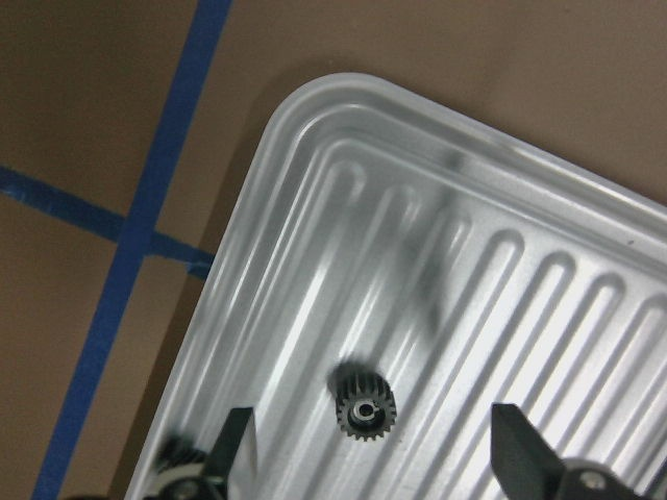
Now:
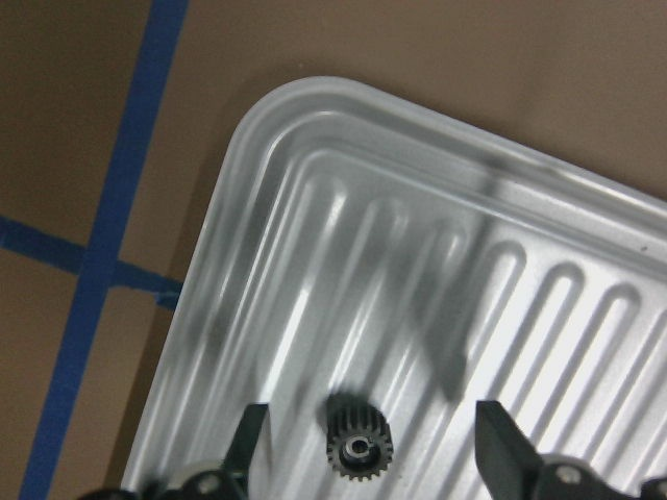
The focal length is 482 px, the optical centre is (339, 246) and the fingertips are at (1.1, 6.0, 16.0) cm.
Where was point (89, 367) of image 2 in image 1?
[121, 330]
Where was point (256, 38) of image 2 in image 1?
[292, 35]
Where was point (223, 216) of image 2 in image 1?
[254, 194]
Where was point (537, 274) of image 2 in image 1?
[533, 261]
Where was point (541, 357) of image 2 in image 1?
[533, 337]
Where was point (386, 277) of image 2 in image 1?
[397, 257]
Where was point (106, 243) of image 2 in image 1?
[145, 214]
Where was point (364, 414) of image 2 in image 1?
[371, 381]
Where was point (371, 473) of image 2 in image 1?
[376, 434]
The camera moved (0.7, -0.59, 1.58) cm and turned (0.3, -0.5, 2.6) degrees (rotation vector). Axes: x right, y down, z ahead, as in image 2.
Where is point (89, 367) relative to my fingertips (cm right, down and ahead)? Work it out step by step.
Match in image 1: (121, 330)
Lens distortion: small
Without the rotation = (121, 330) rotated by (-0.3, 0.5, -2.6) degrees = (130, 342)
Shift in x = 130 − 89 = 41 px
Pixels from centre = 130 − 339 = -209 px
Depth = (focal length × move right − pixels from centre × move ahead) / shift = (482 × 0.7 − (-209) × 1.58) / 41 = (337.4 − (-330.22)) / 41 = 667.62 / 41 = 16.3 cm
Right of the camera = (x − centre x) × depth / focal length = (89 − 339) × 16.3 / 482 = -8.5 cm
Down from the camera = (y − centre y) × depth / focal length = (367 − 246) × 16.3 / 482 = 4.1 cm
Offset = (right, down, depth) − fingertips = (-8.5, 4.1, 16.3) − (1.1, 6.0, 16.0) = (-9.6, -1.9, 0.3) cm
Would closing now pinch that exact spot? no
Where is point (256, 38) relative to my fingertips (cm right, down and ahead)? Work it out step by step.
Match in image 1: (292, 35)
Lens distortion: small
Without the rotation = (292, 35) rotated by (-0.3, 0.5, -2.6) degrees = (287, 40)
Shift in x = 287 − 256 = 31 px
Pixels from centre = 287 − 339 = -52 px
Depth = (focal length × move right − pixels from centre × move ahead) / shift = (482 × 0.7 − (-52) × 1.58) / 31 = (337.4 − (-82.16)) / 31 = 419.56 / 31 = 13.5 cm
Right of the camera = (x − centre x) × depth / focal length = (256 − 339) × 13.5 / 482 = -2.3 cm
Down from the camera = (y − centre y) × depth / focal length = (38 − 246) × 13.5 / 482 = -5.8 cm
Offset = (right, down, depth) − fingertips = (-2.3, -5.8, 13.5) − (1.1, 6.0, 16.0) = (-3.4, -11.8, -2.5) cm
Would closing now pinch that exact spot? no
